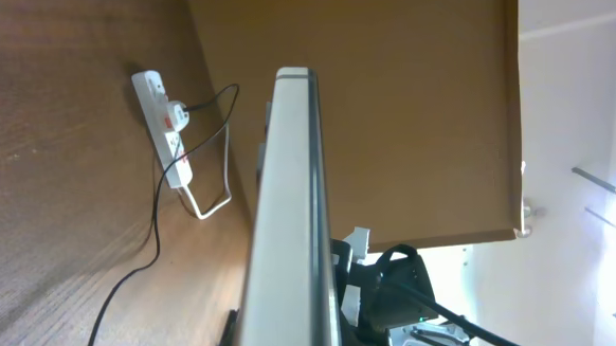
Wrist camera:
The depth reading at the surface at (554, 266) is 2.85 meters.
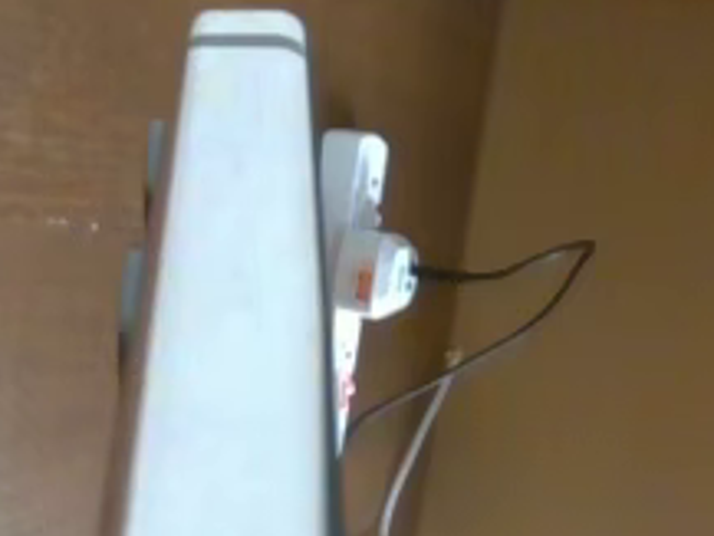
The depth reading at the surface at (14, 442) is 0.39 meters.
